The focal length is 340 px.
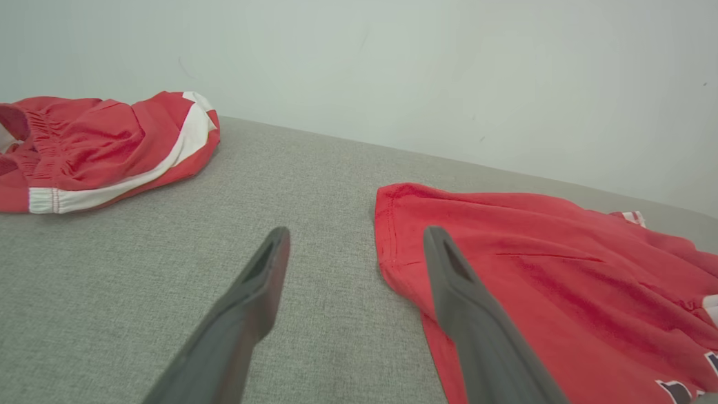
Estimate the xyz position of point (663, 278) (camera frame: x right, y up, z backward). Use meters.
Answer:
(0.247, -0.061, -0.262)

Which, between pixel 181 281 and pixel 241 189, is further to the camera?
pixel 241 189

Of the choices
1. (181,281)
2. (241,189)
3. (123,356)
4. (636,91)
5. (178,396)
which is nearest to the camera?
(178,396)

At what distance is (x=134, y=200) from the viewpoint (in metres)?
0.271

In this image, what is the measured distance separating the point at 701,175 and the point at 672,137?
0.435 feet

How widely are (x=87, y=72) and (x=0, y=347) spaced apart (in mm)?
654

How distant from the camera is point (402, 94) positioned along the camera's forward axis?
640mm

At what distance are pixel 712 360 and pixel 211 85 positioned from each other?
75.1cm

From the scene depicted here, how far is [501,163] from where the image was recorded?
698mm

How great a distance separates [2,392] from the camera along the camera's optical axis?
0.479ft

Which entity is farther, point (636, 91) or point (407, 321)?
point (636, 91)

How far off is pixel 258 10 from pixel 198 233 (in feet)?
1.583

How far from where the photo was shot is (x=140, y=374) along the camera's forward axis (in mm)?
166

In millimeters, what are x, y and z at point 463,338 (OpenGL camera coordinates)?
(24, -31, -75)

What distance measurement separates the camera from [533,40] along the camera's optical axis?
59.8 centimetres

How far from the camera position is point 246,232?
26.2cm

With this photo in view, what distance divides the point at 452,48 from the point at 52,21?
0.722m

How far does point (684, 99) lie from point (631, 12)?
0.213 m

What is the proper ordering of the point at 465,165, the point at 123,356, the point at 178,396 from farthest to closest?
the point at 465,165 → the point at 123,356 → the point at 178,396

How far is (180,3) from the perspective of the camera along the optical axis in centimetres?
57.6

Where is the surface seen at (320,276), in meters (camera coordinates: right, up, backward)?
(-0.028, -0.054, -0.238)

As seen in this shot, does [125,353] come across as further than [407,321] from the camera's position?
No

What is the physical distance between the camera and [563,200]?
0.324 m
